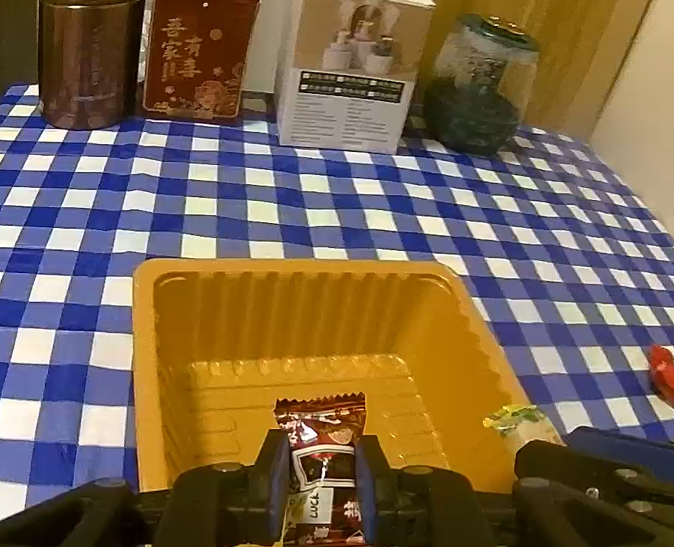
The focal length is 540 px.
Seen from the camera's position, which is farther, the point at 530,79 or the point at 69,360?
the point at 530,79

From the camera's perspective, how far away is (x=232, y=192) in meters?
0.481

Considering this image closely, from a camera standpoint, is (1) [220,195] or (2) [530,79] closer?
(1) [220,195]

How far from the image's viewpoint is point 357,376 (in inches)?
14.04

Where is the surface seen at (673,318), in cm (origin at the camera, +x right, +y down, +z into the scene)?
(36.7, 4.2, 50.0)

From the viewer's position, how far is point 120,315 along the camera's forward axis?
1.127ft

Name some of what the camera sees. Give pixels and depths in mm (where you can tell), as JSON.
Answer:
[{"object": "brown canister", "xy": [88, 54], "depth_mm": 462}, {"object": "brown candy packet", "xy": [321, 435], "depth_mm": 149}, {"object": "white box", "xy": [354, 62], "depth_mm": 513}, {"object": "glass jar", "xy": [483, 84]}, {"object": "orange plastic tray", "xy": [310, 320], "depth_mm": 344}, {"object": "blue-and-white checked cloth", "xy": [267, 206], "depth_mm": 477}]

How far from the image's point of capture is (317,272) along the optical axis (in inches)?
12.97

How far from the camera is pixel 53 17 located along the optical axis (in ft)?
1.412

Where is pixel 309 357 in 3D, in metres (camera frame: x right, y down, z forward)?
(-0.019, 0.056, 0.357)

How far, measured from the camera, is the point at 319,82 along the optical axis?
523 millimetres

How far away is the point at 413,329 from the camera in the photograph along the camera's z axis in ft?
1.215

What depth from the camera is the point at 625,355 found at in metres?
0.434

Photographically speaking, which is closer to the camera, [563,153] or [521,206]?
[521,206]

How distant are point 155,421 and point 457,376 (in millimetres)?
192

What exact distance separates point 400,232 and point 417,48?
19.7 cm

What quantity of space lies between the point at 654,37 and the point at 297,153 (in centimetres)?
58.1

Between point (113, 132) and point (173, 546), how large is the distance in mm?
525
